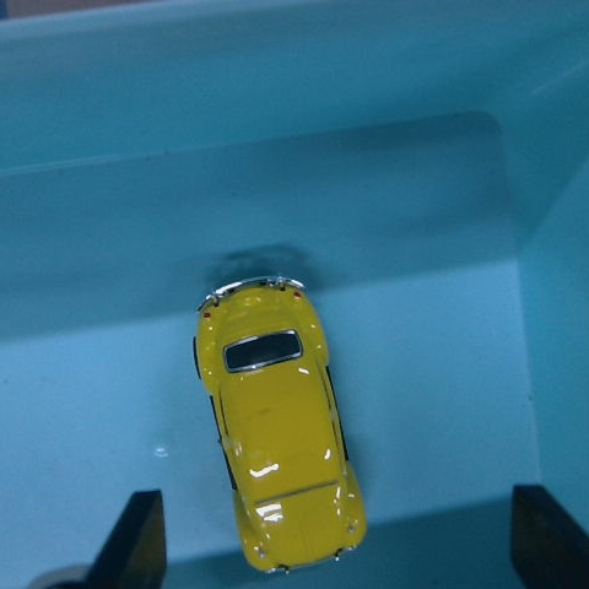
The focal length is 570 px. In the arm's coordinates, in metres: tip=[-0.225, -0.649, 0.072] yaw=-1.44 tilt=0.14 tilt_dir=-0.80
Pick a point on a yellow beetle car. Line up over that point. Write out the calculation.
Yellow beetle car: at (260, 349)
Where the gripper would land: (316, 461)
Offset right in the picture ≈ -0.018 m
Offset up in the picture ≈ 0.039 m
Picture right, in the arm's axes = (cos(yaw), sin(yaw)) = (cos(-1.44), sin(-1.44)) = (0.130, -0.991)
Picture up, in the arm's axes = (-sin(yaw), cos(yaw)) = (0.991, 0.130)
Move = offset right × picture right + offset up × picture up = -0.018 × (0.130, -0.991) + 0.039 × (0.991, 0.130) = (0.036, 0.023) m
Target = tip + move = (-0.225, -0.649) + (0.036, 0.023) = (-0.189, -0.626) m
Distance to move = √(0.036² + 0.023²) = 0.043 m
Lined up before the move (within 0.02 m)? 0.043 ≥ 0.02, so no
